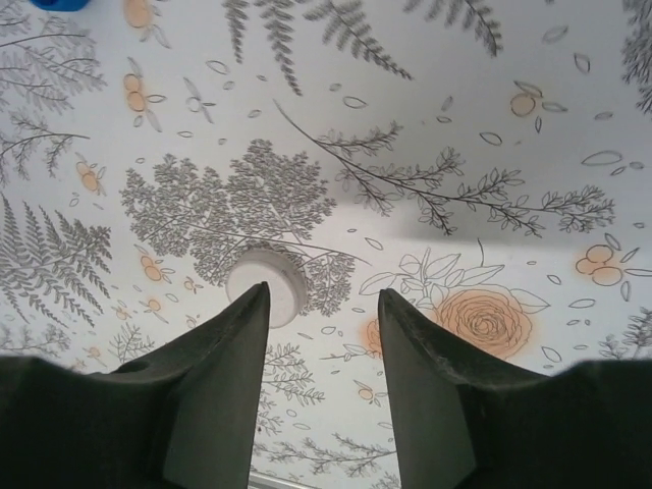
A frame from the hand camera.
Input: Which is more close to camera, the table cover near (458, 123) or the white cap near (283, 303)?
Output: the table cover
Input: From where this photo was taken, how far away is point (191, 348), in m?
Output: roughly 0.086 meters
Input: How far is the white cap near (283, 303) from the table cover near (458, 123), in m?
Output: roughly 0.111 meters
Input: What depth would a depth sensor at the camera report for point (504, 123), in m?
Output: roughly 0.138 meters
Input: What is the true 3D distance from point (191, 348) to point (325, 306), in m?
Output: roughly 0.117 meters
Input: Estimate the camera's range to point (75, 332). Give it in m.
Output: roughly 0.288 meters
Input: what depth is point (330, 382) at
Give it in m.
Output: roughly 0.222 meters
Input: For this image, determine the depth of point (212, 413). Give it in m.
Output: roughly 0.077 meters
